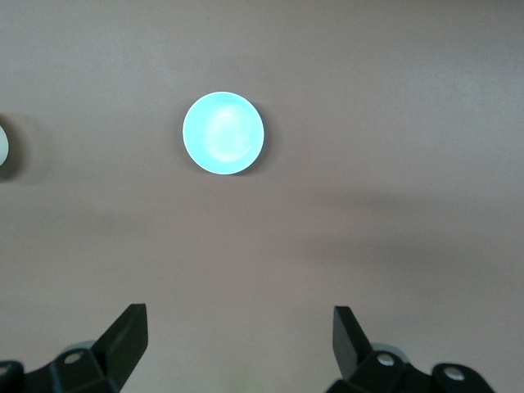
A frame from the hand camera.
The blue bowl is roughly 0.125 metres across.
